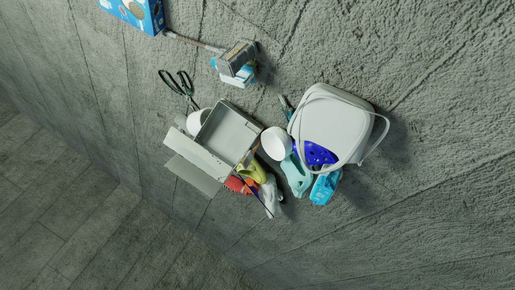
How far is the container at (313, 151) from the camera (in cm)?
99.5
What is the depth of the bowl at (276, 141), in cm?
111.2
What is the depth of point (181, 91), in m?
1.255
